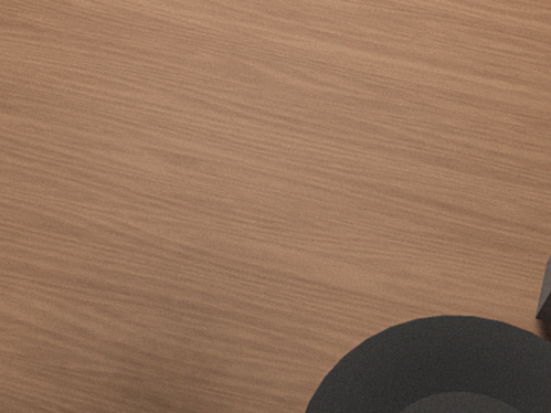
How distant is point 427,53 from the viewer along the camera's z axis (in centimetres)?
77.1

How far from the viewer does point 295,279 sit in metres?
0.649

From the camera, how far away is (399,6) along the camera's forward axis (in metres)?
0.800

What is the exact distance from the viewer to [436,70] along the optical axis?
2.496 ft

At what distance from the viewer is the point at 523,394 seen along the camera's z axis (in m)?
0.600

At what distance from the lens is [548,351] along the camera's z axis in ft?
1.986

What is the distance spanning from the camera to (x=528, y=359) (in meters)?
0.606

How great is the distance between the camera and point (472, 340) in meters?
0.611

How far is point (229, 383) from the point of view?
60.6 cm
